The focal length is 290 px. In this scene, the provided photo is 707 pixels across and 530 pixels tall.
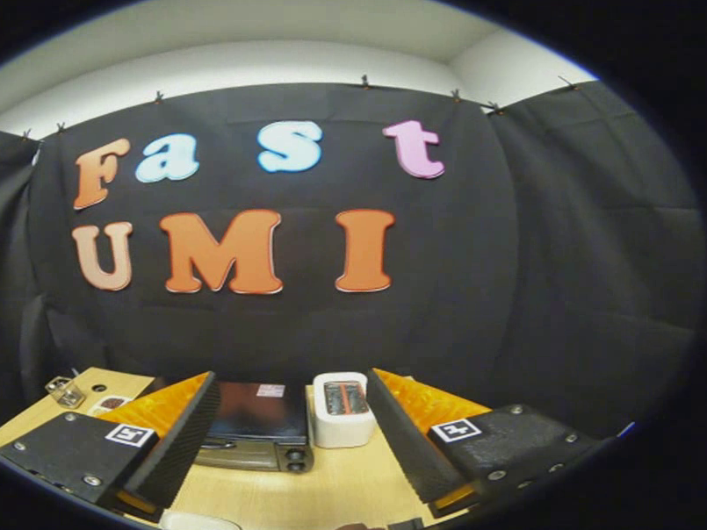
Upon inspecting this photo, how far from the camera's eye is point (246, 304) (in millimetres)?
831

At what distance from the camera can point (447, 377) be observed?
953mm

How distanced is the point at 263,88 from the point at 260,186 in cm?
44.9

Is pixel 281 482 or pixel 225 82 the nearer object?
pixel 281 482

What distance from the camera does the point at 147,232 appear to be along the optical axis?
765mm

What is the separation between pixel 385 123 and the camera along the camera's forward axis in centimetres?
87.6

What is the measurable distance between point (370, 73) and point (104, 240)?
1251mm

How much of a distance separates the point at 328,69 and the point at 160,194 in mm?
834

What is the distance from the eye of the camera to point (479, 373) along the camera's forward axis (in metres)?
0.973

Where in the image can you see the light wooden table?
[292,495]

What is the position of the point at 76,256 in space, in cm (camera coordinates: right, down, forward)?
(-102.9, -5.5, 71.2)

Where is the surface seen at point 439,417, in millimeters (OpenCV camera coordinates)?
(38, 67, 96)

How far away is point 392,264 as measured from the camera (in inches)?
35.20

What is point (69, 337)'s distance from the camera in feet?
2.316

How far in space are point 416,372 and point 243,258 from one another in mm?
731

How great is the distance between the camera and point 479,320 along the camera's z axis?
0.953 m

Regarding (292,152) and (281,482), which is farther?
(292,152)
